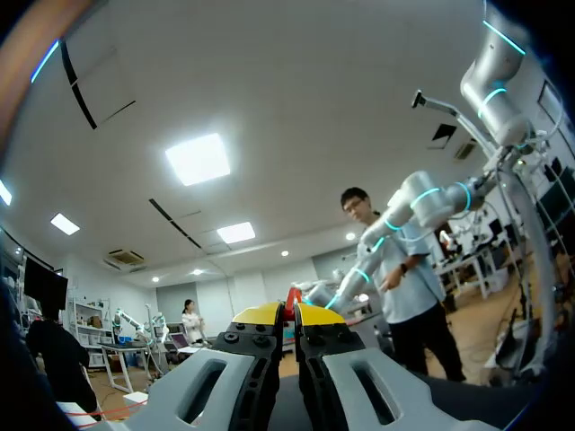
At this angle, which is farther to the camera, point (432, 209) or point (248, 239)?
point (248, 239)

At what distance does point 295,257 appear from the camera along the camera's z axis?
489.4 cm

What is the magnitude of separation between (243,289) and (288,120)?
166.58 inches

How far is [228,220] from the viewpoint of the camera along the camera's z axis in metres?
2.953

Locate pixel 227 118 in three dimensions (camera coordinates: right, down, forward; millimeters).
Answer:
(-591, -951, 1495)

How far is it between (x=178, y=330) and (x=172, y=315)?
507mm

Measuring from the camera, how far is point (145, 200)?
6.321 feet

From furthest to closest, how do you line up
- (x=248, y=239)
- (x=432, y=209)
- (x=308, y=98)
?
1. (x=248, y=239)
2. (x=308, y=98)
3. (x=432, y=209)

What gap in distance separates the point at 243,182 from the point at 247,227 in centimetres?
114.2

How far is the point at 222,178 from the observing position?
7.010 feet

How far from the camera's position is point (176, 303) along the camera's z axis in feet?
14.451

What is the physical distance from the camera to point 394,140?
229.4cm

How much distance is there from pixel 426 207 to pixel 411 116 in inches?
91.05

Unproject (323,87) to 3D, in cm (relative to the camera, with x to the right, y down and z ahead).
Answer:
(29.8, -126.4, 144.2)

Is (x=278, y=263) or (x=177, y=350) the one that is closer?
(x=177, y=350)

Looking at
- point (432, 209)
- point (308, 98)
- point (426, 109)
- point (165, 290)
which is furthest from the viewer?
point (165, 290)

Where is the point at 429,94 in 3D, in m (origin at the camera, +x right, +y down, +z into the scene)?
(1.786, -1.667, 1.565)

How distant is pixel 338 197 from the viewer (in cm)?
329.8

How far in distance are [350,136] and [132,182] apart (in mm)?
2700

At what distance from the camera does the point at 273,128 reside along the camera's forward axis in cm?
175.5

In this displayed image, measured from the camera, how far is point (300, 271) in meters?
4.843

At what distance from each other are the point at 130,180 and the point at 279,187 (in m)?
1.995

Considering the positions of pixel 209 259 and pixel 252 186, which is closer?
pixel 252 186
